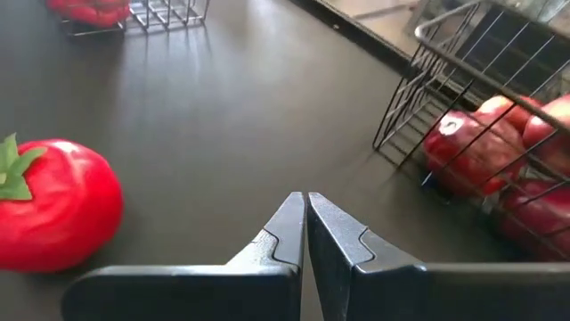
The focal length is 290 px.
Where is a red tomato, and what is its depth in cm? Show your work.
Pixel: (58, 226)
Edges: (61, 140), (61, 269)
Apparent size = 269 - 140 = 129 px
True size ≈ 6.5 cm
Distance = focal length · true size / apparent size = 290 · 6.5 / 129 = 14.6 cm
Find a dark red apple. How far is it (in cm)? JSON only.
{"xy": [553, 152], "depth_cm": 23.0}
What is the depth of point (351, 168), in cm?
28.1
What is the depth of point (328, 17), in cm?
48.2
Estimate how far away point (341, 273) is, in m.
0.066
